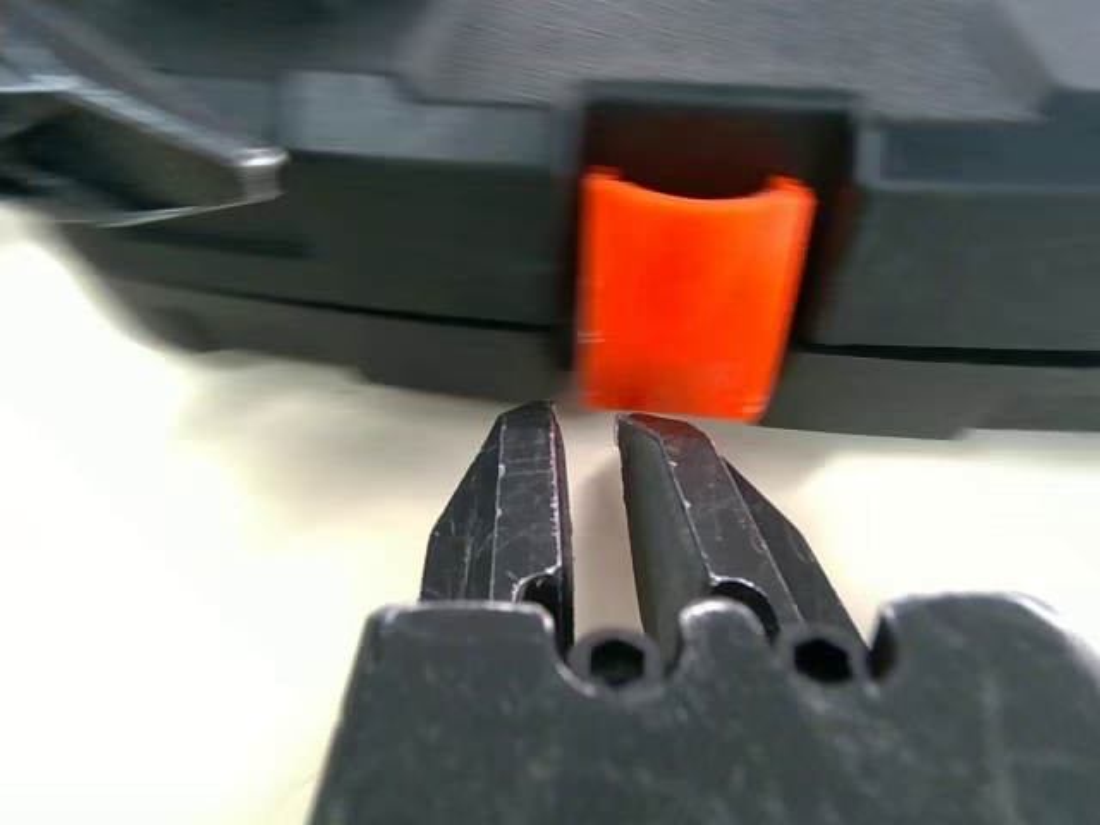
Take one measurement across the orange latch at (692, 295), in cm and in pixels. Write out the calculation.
True span ≈ 3.0 cm
Edge pixels: (577, 290), (797, 300)
Span in pixels = sqrt((797 - 577)^2 + (300 - 290)^2) = 220 px
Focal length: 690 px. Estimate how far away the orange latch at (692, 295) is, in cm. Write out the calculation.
Depth = focal length * true span / span in pixels = 690 * 3.0 / 220 = 9.4 cm
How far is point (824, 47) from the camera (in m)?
0.088
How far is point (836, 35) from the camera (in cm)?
9.0
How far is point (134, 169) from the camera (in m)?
0.069
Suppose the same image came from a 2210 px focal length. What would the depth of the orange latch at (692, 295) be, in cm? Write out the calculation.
Depth = focal length * true span / span in pixels = 2210 * 3.0 / 220 = 30.1 cm
